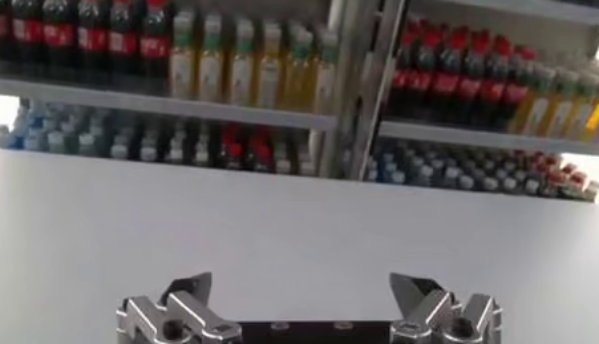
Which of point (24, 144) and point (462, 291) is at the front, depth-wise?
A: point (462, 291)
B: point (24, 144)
A
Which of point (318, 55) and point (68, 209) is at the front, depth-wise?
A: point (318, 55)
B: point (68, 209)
B
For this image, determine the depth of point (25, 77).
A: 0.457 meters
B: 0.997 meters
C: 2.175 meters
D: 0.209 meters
B
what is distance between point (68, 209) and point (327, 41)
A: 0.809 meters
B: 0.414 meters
A
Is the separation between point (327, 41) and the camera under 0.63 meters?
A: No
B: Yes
A
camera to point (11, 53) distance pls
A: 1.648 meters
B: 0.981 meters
B
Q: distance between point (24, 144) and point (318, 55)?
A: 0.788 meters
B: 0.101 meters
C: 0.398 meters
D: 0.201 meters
A
